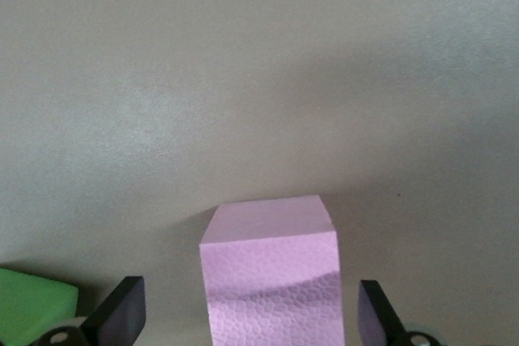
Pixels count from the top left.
To start with the rightmost of the two items in the image, which should the arm pick up, the purple block at pixel (268, 252) or the lime green block at pixel (16, 306)? Format: JSON
Answer:
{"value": "the purple block"}
Suppose a robot labels objects in order along a horizontal pass, and the purple block at pixel (268, 252) gets a later label than the lime green block at pixel (16, 306). Did it start at the right or left? Format: JSON
Answer:
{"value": "left"}
Which is nearer to bumping into the top border of the picture: the purple block at pixel (268, 252) or the lime green block at pixel (16, 306)? Format: JSON
Answer:
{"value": "the purple block"}
